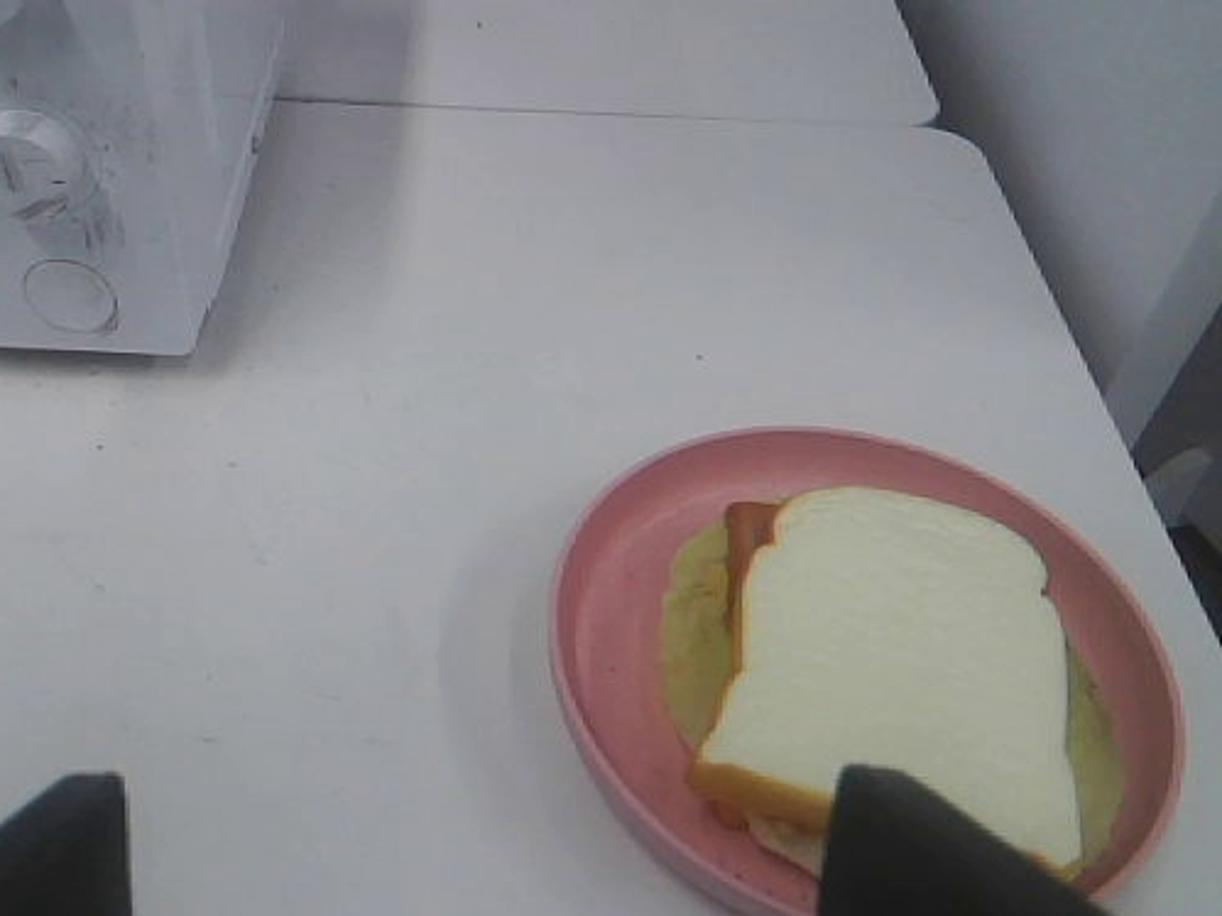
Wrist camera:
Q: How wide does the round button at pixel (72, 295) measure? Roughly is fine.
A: Around 4 cm.
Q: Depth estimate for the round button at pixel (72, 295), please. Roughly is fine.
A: Around 50 cm.
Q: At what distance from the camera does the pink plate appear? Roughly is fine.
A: Around 45 cm.
